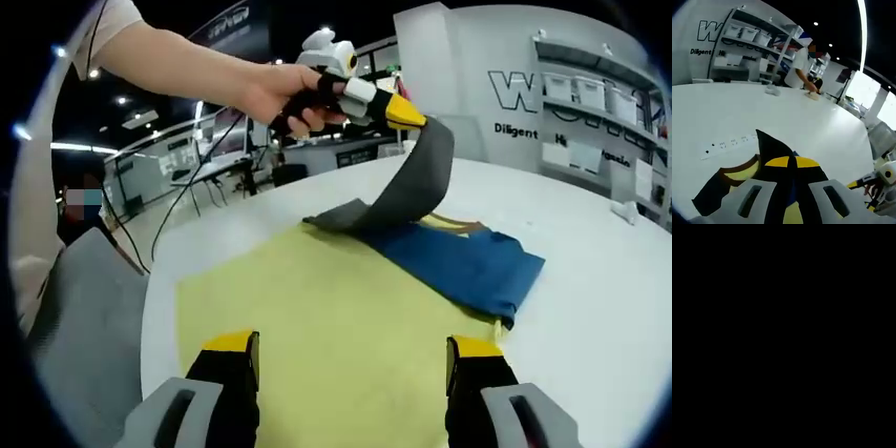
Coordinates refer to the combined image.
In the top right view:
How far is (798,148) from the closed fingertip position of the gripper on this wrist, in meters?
0.270

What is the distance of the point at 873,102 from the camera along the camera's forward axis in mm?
3650

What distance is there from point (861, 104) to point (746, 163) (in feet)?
18.948

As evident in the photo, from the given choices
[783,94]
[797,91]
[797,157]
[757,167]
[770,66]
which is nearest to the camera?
[797,157]

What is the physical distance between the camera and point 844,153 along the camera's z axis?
0.419m

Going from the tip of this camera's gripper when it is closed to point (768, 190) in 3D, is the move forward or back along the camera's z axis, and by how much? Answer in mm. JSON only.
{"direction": "back", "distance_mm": 74}

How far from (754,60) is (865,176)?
284.8cm

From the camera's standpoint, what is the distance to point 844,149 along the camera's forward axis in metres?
0.459

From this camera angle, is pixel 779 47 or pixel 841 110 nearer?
pixel 841 110

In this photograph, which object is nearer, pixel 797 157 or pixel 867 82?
pixel 797 157

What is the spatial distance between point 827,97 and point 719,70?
7.637 ft

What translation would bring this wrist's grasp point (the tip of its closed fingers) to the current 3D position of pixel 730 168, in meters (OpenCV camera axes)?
(-0.157, 0.095, 0.078)

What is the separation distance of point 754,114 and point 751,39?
170.2 cm

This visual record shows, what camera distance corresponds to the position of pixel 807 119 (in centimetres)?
64.1

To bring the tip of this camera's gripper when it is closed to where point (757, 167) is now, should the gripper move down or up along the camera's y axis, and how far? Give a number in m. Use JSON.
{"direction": "down", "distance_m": 0.103}

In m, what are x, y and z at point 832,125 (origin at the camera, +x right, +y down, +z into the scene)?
(0.382, 0.106, 0.709)

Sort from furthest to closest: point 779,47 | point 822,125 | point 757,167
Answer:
point 779,47, point 822,125, point 757,167

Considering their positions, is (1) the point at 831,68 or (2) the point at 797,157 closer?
(2) the point at 797,157

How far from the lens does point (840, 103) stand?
2.658 meters

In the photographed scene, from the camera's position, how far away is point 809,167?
3.12 inches

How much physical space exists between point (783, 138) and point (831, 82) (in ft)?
16.977

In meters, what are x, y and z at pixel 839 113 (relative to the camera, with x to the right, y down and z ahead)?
(0.704, 0.021, 1.127)

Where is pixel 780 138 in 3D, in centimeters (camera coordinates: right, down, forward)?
(-1.5, 10.7, 38.9)

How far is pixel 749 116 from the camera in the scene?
442 millimetres

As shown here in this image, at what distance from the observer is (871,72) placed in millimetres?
3424

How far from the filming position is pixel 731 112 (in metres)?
0.412

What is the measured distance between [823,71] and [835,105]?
336.7cm
